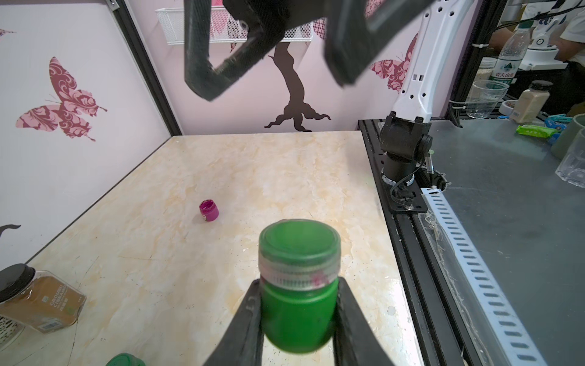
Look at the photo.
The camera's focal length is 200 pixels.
| farther item, the small green paint jar at <299, 313> vs the point at <278, 169> | the point at <278, 169> |
| the point at <278, 169> → the small green paint jar at <299, 313> length | 50 centimeters |
| the point at <381, 65> distance from viewpoint | 66 centimeters |
